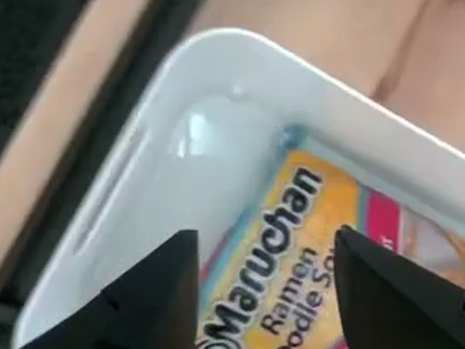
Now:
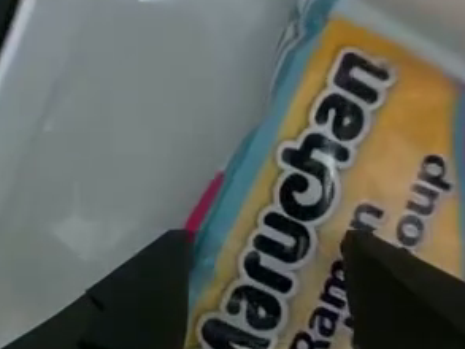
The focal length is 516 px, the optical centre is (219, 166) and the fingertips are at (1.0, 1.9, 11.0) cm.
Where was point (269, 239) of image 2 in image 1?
[254, 262]
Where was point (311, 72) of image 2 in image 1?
[281, 176]
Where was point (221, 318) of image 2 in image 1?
[224, 304]
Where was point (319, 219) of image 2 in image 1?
[281, 254]
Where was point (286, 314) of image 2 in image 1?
[260, 304]
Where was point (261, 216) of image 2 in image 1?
[250, 249]
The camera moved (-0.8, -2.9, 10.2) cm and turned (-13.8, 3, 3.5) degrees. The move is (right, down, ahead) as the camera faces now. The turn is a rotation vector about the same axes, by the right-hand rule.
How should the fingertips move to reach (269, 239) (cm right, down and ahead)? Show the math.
Same point in image 1: (254, 262)
Lens distortion: small
Corrected for the turn = (254, 262) rotated by (13.8, -3, -3.5) degrees = (228, 135)
Shift in y = 135 - 239 = -104 px
Pixels from centre = 135 - 166 = -31 px
Depth = (focal length * move down - pixels from centre * move ahead) / shift = (516 * (-2.9) - (-31) * 10.2) / (-104) = (-1496.4 - (-316.2)) / (-104) = -1180.2 / (-104) = 11.3 cm
Right of the camera = (x - centre x) * depth / focal length = (269 - 219) * 11.3 / 516 = 1.1 cm
Down from the camera = (y - centre y) * depth / focal length = (239 - 166) * 11.3 / 516 = 1.6 cm
Offset = (right, down, depth) - fingertips = (1.1, 1.6, 11.3) - (1.0, 1.9, 11.0) = (0.1, -0.3, 0.3) cm
If I closed now, would that point be between the fingertips? yes
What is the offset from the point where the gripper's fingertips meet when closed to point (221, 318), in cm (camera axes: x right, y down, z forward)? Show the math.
Same point in image 1: (224, 304)
Lens distortion: small
Corrected for the turn = (224, 304) rotated by (13.8, -3, -3.5) degrees = (202, 177)
Shift in y = 177 - 318 = -141 px
Pixels from centre = 177 - 166 = 11 px
Depth = (focal length * move down - pixels from centre * move ahead) / shift = (516 * (-2.9) - 11 * 10.2) / (-141) = (-1496.4 - 112.2) / (-141) = -1608.6 / (-141) = 11.4 cm
Right of the camera = (x - centre x) * depth / focal length = (221 - 219) * 11.4 / 516 = 0.0 cm
Down from the camera = (y - centre y) * depth / focal length = (318 - 166) * 11.4 / 516 = 3.4 cm
Offset = (right, down, depth) - fingertips = (0.0, 3.4, 11.4) - (1.0, 1.9, 11.0) = (-1.0, 1.5, 0.4) cm
If I closed now, would that point be between the fingertips? maybe
